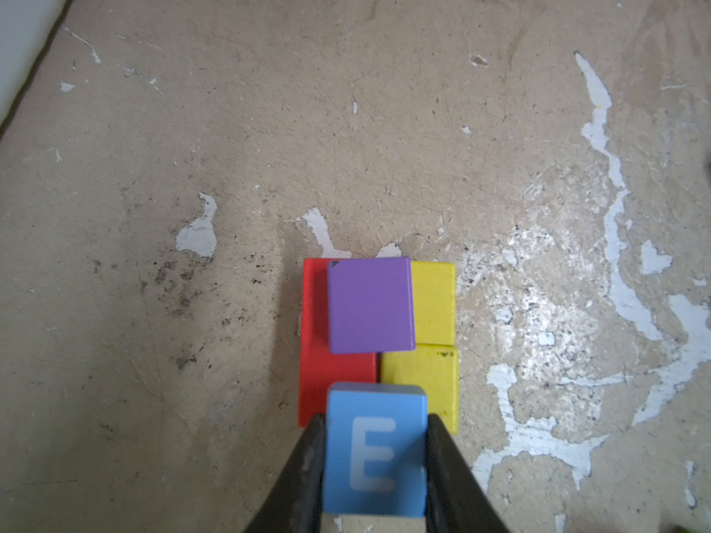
The image puts the point at <201, 401> at a depth of 0.148 m.
Between the point at <321, 290> and the point at <663, 51>, the more distant from the lens is the point at <663, 51>.
The distance between the lens and the point at <286, 386> is 0.145 m.
The range from the camera to the point at <406, 104> is 0.156 m.
